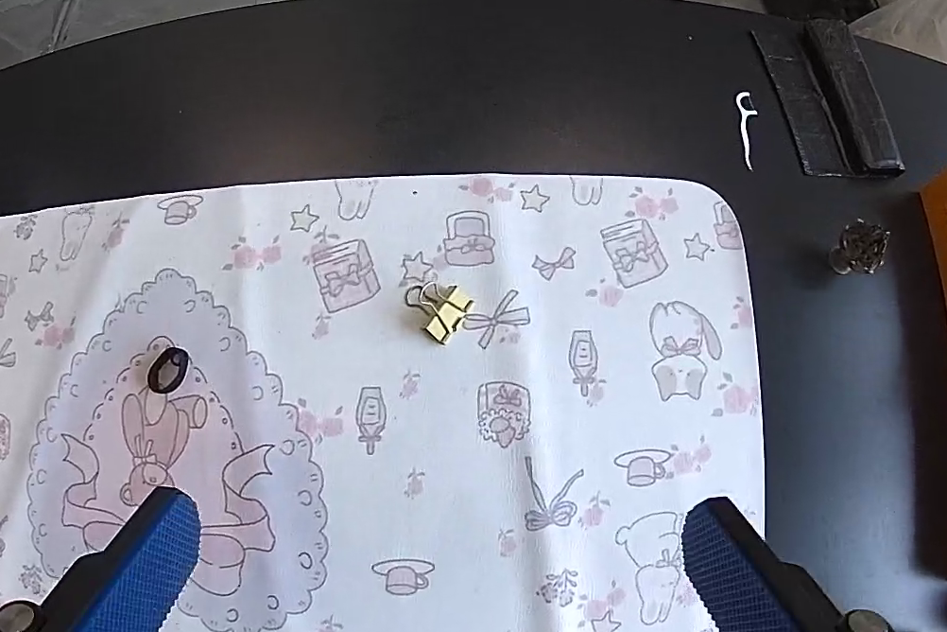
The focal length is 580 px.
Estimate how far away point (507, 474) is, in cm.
31.7
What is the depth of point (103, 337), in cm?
33.9
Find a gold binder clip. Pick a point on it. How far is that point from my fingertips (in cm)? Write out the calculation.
Where the fingertips would meet: pixel (445, 491), depth ≈ 12.9 cm
Gold binder clip: pixel (444, 309), depth ≈ 33.1 cm
Ahead = object depth − fingertip depth = 33.1 − 12.9 = 20.2 cm
Right of the fingertips ≈ 0.1 cm
Down from the fingertips ≈ -4.9 cm
Distance = √(ahead² + right² + down²) = √(20.2² + 0.1² + (-4.9)²) = 20.8 cm
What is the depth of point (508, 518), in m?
0.31
